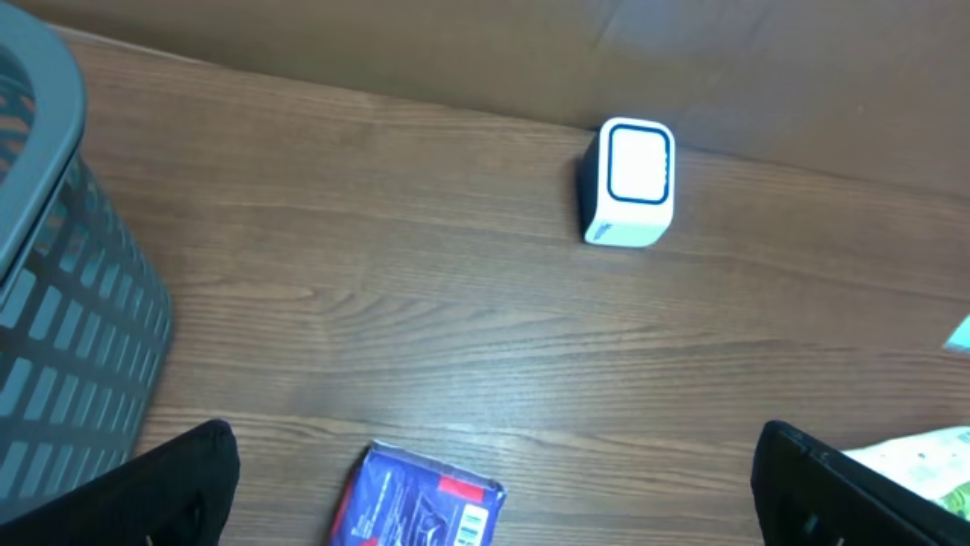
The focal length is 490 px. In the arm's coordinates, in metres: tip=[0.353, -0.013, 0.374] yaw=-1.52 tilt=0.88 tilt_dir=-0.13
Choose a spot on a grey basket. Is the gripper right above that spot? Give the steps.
Grey basket: pixel (85, 301)
Where the gripper would land: (393, 475)
Gap right in the image ≈ -0.193 m
Gap up in the image ≈ 0.089 m
Image right, in the arm's axes = (cos(yaw), sin(yaw)) = (cos(-1.52), sin(-1.52)) = (0.051, -0.999)
Image up, in the arm's axes = (-sin(yaw), cos(yaw)) = (0.999, 0.051)
Move = gap right · image right + gap up · image up = -0.193 · (0.051, -0.999) + 0.089 · (0.999, 0.051) = (0.079, 0.197) m
Goal = tip + move = (0.353, -0.013) + (0.079, 0.197) = (0.432, 0.184) m
Distance to move = √(0.079² + 0.197²) = 0.212 m
Lined up (within 0.02 m)? 0.212 ≥ 0.02, so no
